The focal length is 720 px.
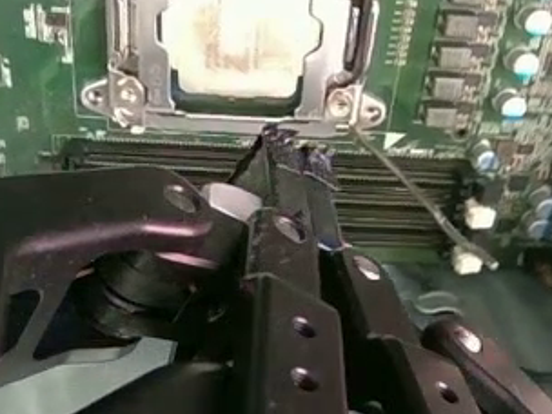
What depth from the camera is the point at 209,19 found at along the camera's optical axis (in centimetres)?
21.9

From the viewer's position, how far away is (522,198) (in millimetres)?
269

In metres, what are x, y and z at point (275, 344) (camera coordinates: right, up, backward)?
(0.000, -0.016, -0.085)

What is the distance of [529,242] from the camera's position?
0.918ft

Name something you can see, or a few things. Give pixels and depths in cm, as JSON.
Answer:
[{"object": "cpu cover", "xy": [331, 15], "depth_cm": 22.2}, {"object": "thin metal rod", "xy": [438, 213], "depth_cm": 26.1}]

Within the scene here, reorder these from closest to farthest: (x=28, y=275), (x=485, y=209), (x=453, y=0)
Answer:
(x=28, y=275)
(x=453, y=0)
(x=485, y=209)

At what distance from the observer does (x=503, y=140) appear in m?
0.254

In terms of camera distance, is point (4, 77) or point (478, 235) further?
point (478, 235)

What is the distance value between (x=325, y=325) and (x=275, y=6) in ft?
0.477

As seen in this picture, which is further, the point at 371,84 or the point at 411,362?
the point at 371,84

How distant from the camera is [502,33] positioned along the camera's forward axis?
23.5 centimetres

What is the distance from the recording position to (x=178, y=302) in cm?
11.1

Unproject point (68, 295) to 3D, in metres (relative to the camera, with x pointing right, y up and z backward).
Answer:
(-0.031, -0.013, -0.105)

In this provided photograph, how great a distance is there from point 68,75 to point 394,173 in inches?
4.59

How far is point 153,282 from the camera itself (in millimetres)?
107

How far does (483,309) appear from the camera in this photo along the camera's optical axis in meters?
0.267

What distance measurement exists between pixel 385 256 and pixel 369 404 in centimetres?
18.3
